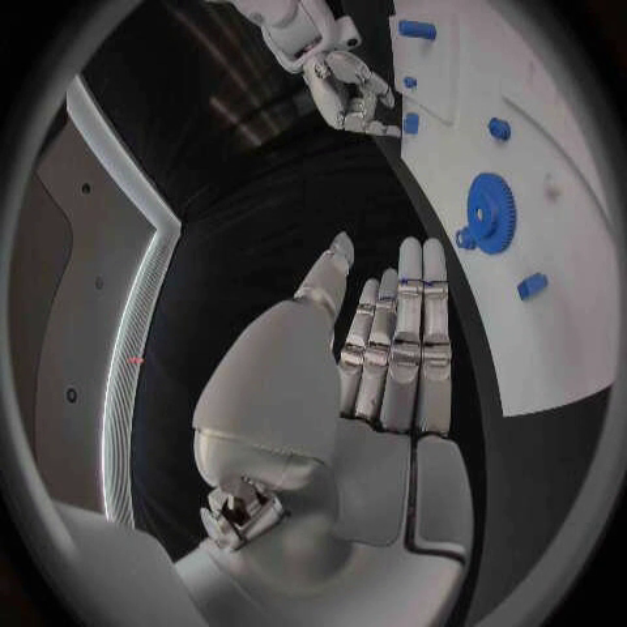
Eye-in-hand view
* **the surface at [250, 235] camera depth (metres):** 0.90
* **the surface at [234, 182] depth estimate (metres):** 1.21
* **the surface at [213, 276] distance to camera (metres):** 0.88
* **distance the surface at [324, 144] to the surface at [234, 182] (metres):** 0.74
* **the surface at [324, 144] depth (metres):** 1.04
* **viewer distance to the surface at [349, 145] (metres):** 0.98
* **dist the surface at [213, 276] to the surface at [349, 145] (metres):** 1.07
